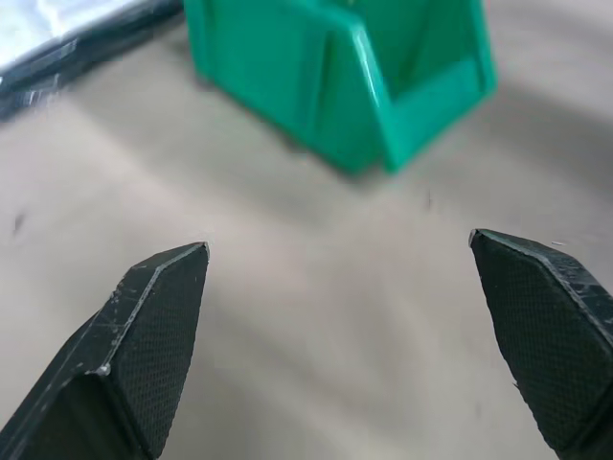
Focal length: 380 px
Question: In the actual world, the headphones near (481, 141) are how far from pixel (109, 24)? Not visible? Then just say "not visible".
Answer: not visible

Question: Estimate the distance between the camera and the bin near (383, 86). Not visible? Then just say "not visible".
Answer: approximately 6.1 inches

